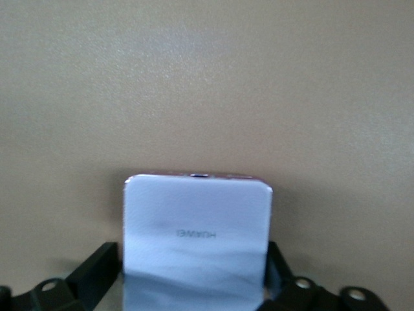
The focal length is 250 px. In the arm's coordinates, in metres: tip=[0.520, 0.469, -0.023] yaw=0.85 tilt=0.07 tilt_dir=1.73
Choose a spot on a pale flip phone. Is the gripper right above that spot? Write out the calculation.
Pale flip phone: at (197, 240)
Where the gripper would land: (192, 247)
Error right in the picture ≈ 0.003 m
Error up in the picture ≈ 0.020 m
Picture right, in the arm's axes = (cos(yaw), sin(yaw)) = (cos(0.85), sin(0.85)) = (0.660, 0.751)
Picture up, in the arm's axes = (-sin(yaw), cos(yaw)) = (-0.751, 0.660)
Move = error right * picture right + error up * picture up = 0.003 * (0.660, 0.751) + 0.020 * (-0.751, 0.660) = (-0.013, 0.015) m
New position = tip + move = (0.520, 0.469) + (-0.013, 0.015) = (0.507, 0.484) m
Distance to move = sqrt((-0.013)^2 + 0.015^2) = 0.01985 m
Lined up (within 0.02 m)? 0.01985 < 0.02, so yes
